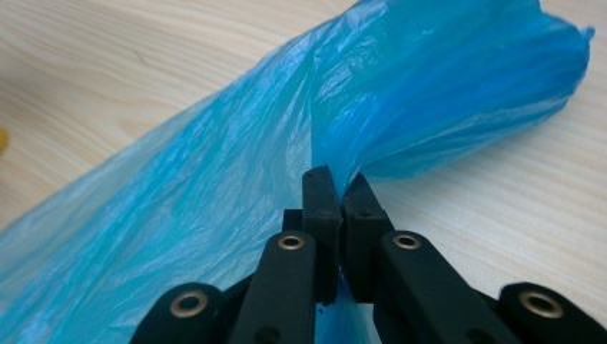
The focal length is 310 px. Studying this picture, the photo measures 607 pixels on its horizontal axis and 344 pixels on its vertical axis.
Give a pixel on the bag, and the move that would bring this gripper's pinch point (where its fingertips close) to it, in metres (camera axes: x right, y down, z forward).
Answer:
[215,179], offset (-0.056, -0.002, 0.057)

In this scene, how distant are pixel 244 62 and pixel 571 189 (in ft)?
0.71

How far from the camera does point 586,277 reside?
0.14 m

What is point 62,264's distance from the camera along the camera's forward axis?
0.14m

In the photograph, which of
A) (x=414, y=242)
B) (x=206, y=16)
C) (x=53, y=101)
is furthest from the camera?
(x=206, y=16)

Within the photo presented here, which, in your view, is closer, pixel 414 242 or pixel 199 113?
pixel 414 242

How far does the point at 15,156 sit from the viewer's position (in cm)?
18.7

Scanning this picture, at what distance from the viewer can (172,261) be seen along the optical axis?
143 millimetres

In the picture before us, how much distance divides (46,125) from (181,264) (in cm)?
14.5

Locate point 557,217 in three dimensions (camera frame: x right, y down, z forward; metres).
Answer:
(0.130, 0.023, 0.157)

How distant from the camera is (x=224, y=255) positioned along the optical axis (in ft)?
0.46

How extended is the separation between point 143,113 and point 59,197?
6.8 cm

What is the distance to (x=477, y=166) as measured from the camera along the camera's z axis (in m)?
0.17

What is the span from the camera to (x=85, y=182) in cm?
17.6

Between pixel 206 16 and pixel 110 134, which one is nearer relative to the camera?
pixel 110 134

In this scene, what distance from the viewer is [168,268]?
140 mm

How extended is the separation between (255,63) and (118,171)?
11.6cm

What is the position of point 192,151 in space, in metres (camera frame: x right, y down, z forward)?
(-0.064, -0.012, 0.181)
